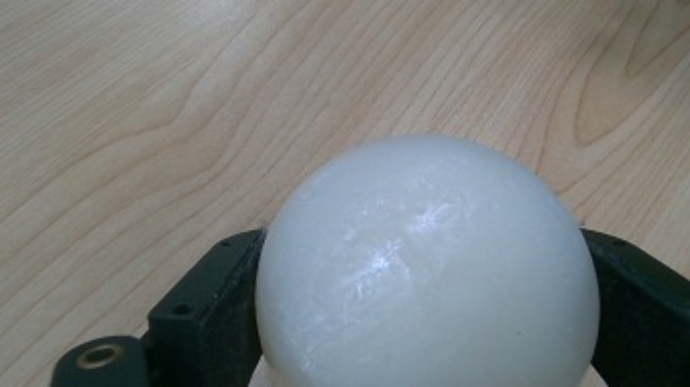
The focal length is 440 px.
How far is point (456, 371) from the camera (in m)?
0.066
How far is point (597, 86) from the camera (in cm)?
16.1
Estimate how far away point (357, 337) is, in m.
0.068
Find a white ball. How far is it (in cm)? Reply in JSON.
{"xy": [428, 286], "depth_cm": 6.9}
